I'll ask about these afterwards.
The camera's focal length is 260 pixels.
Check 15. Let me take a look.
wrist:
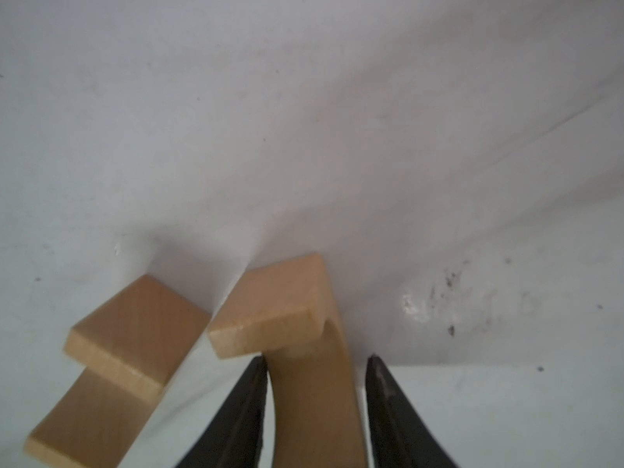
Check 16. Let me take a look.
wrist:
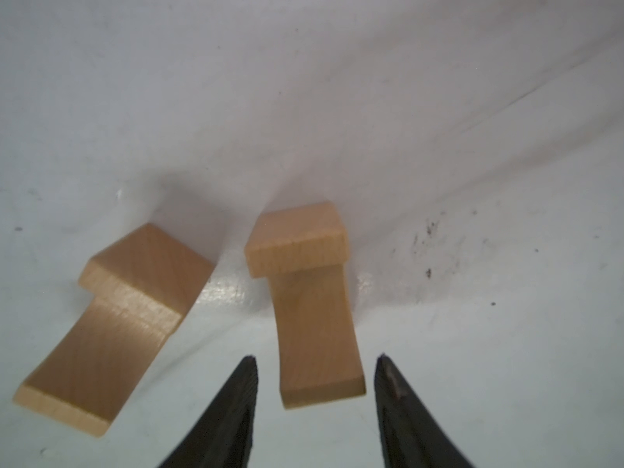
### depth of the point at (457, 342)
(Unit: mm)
127 mm.

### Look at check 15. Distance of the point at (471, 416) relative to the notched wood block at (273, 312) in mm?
99 mm.

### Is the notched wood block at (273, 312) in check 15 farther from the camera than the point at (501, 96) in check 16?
No.

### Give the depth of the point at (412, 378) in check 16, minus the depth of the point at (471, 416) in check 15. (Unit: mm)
24 mm.

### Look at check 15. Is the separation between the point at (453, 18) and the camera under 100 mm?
Yes.

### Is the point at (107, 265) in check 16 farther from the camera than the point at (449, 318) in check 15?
No.

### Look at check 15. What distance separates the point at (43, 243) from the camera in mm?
97 mm.

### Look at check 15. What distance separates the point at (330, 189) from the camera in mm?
83 mm.

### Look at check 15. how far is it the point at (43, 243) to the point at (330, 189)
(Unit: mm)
106 mm.

